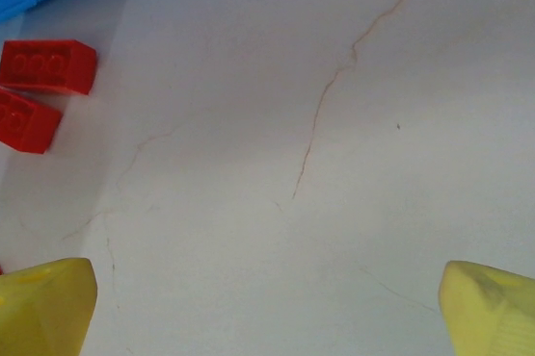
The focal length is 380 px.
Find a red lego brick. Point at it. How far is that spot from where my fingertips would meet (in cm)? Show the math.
Where the fingertips would meet: at (268, 278), depth ≈ 9.4 cm
Red lego brick: at (15, 119), depth ≈ 24.9 cm
Forward = object depth - fingertip depth = 24.9 - 9.4 = 15.5 cm
Right of the fingertips ≈ -16.5 cm
Down from the fingertips ≈ -4.9 cm
Straight-line distance = sqrt(forward^2 + right^2 + down^2) = sqrt(15.5^2 + (-16.5)^2 + (-4.9)^2) = 23.2 cm
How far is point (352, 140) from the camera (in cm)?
19.7
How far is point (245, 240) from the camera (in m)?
0.21
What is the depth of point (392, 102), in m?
0.19
